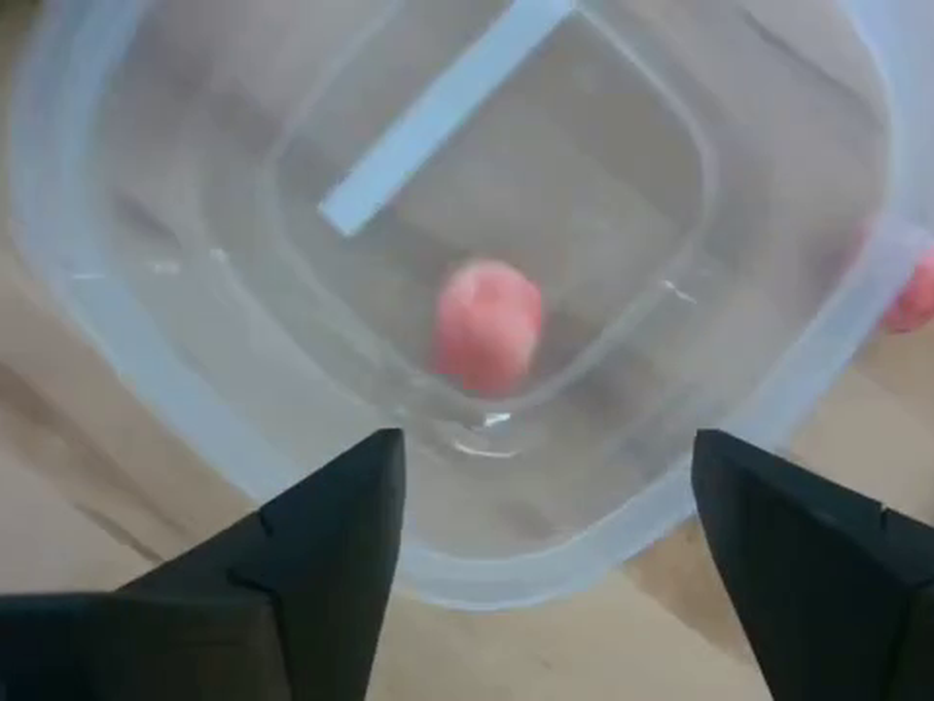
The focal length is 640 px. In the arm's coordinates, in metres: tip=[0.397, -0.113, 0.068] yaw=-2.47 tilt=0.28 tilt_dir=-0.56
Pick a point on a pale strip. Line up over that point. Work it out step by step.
Pale strip: at (442, 111)
Where the gripper would land: (569, 392)
Error right in the picture ~ -0.034 m
Error up in the picture ~ 0.076 m
Picture right, in the arm's axes = (cos(yaw), sin(yaw)) = (cos(-2.47), sin(-2.47)) = (-0.783, -0.622)
Picture up, in the arm's axes = (-sin(yaw), cos(yaw)) = (0.622, -0.783)
Move = error right * picture right + error up * picture up = -0.034 * (-0.783, -0.622) + 0.076 * (0.622, -0.783) = (0.074, -0.038) m
Target = tip + move = (0.397, -0.113) + (0.074, -0.038) = (0.471, -0.151) m
Length of the move = sqrt(0.074**2 + (-0.038)**2) = 0.083 m
Lined up to begin with (within 0.02 m)? 0.083 >= 0.02, so no
